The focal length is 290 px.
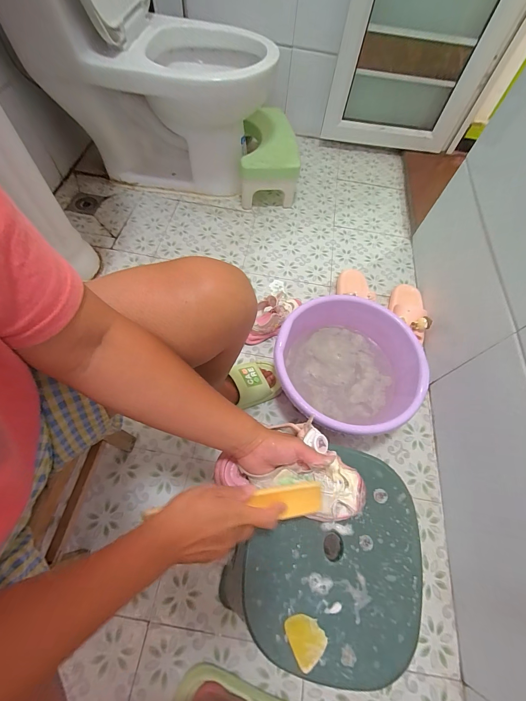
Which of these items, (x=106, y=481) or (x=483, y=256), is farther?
(x=483, y=256)

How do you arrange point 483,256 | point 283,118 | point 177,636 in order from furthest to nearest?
point 283,118 → point 483,256 → point 177,636

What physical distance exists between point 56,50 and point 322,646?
1.507m

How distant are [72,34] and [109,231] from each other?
20.70 inches

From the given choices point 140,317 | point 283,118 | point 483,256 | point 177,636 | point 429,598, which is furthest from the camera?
point 283,118

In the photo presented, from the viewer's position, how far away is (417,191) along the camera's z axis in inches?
57.05

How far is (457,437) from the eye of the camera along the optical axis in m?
0.725

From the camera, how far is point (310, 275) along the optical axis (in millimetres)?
1021

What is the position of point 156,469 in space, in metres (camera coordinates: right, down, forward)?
(-0.250, 0.281, 0.692)

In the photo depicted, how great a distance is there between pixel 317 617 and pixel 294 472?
178 millimetres

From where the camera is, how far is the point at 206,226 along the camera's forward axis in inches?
44.03

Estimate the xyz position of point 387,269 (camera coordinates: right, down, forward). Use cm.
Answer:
(44.5, -29.0, 105.1)

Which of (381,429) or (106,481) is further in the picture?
(106,481)

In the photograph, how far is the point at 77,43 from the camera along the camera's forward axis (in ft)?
2.795

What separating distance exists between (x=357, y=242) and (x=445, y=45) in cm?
71.5

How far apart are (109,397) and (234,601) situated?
0.515 m

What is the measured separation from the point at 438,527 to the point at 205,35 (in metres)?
1.587

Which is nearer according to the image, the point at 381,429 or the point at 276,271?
the point at 381,429

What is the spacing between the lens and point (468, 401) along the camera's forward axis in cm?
70.7

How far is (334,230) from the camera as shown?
114.0cm

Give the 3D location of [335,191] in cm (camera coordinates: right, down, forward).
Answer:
(30.8, -67.7, 125.3)

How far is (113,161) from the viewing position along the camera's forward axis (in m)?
1.186

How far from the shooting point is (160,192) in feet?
3.971
